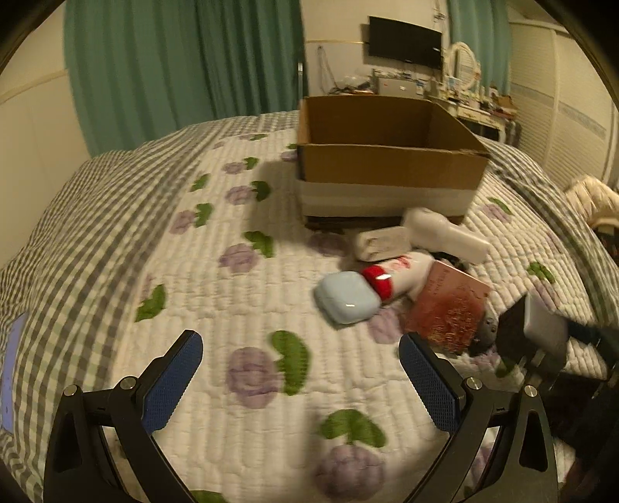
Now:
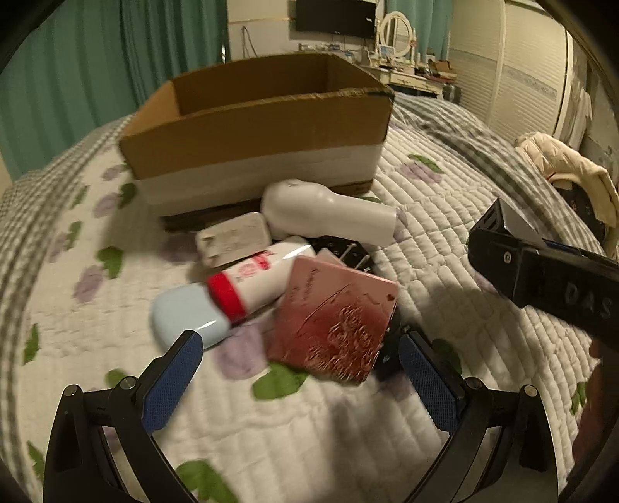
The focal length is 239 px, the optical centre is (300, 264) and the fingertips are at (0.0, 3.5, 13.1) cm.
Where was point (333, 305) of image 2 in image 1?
[453, 296]
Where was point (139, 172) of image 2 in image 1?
[308, 176]
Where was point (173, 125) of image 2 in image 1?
[340, 147]
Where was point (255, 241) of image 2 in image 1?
[399, 247]
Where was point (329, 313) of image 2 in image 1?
[450, 301]
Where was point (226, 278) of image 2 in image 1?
[382, 269]
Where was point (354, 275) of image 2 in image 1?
[468, 278]
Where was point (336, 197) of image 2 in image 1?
[453, 226]
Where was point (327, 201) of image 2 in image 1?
[448, 228]
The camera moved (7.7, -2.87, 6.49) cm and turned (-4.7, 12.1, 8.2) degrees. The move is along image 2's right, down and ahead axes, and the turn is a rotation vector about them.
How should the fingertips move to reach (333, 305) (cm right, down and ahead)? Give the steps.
Same point in image 1: (453, 296)
Lens distortion: too large to triangulate
Depth ~ 13.8 cm
Right of the camera = (x - centre x) * depth / focal length = (333 - 300) * 13.8 / 239 = 1.9 cm
Down from the camera = (y - centre y) * depth / focal length = (305 - 264) * 13.8 / 239 = 2.4 cm
From the fingertips = (right, down, depth) - fingertips = (1.9, 2.4, 13.8) - (0.0, 3.5, 13.1) = (1.9, -1.1, 0.7) cm
If I closed now, would that point be between the fingertips? maybe
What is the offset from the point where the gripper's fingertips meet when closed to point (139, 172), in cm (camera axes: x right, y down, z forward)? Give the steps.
Same point in image 1: (308, 176)
Lens distortion: too large to triangulate
Depth ~ 14.3 cm
Right of the camera ~ -12.4 cm
Down from the camera ~ -7.1 cm
From the fingertips = (right, down, depth) - fingertips = (-12.4, -7.1, 14.3) - (0.0, 3.5, 13.1) = (-12.4, -10.6, 1.2) cm
If I closed now, would that point be between the fingertips? no
